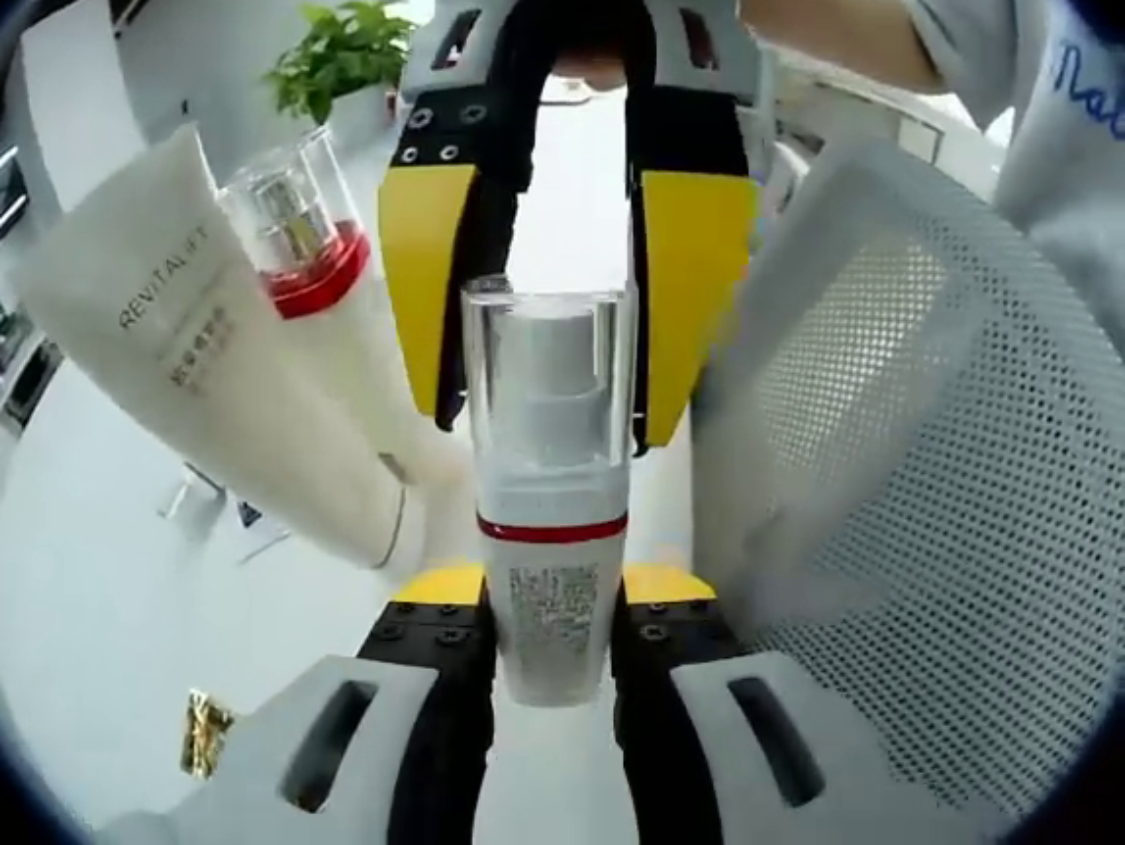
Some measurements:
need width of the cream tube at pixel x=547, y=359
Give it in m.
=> about 0.026 m
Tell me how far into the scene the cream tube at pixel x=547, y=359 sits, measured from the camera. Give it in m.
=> about 0.060 m
